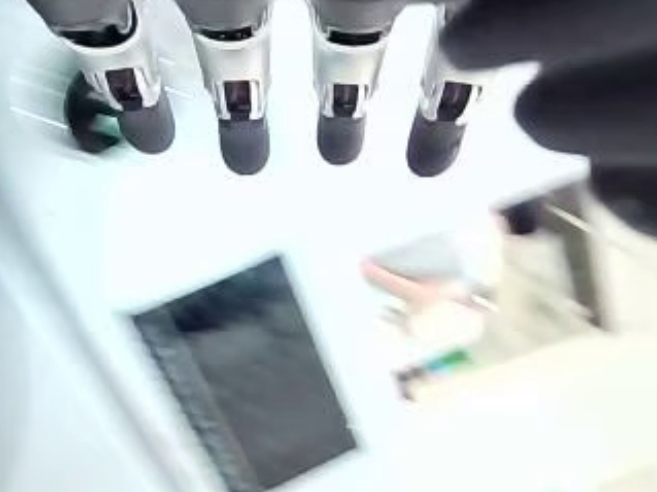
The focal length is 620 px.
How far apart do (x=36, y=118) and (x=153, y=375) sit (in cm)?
12.3

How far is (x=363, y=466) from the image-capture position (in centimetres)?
32.0

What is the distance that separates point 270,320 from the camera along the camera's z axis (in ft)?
0.905

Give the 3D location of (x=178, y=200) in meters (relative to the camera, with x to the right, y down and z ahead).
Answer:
(-0.060, -0.018, 0.248)

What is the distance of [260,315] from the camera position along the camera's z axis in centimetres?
27.4

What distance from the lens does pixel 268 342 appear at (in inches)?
11.07

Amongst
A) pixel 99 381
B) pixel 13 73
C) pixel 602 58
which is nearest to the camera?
pixel 602 58

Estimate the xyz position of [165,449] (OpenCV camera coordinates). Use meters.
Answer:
(-0.078, 0.098, 0.308)

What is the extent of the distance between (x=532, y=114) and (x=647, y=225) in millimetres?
28

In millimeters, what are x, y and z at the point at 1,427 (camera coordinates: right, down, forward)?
(-151, 83, 299)

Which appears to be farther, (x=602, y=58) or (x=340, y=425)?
(x=340, y=425)

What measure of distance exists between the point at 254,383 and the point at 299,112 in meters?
0.130

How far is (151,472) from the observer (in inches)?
12.38

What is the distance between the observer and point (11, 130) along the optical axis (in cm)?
23.4

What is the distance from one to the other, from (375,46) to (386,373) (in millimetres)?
198

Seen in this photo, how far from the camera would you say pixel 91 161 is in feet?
0.783

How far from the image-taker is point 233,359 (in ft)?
0.934

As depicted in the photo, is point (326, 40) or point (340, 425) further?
point (340, 425)

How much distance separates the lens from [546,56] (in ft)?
0.277

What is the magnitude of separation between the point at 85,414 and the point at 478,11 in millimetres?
275

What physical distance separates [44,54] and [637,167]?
0.203 metres

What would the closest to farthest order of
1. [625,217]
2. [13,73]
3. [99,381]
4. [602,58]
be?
[602,58] → [625,217] → [13,73] → [99,381]
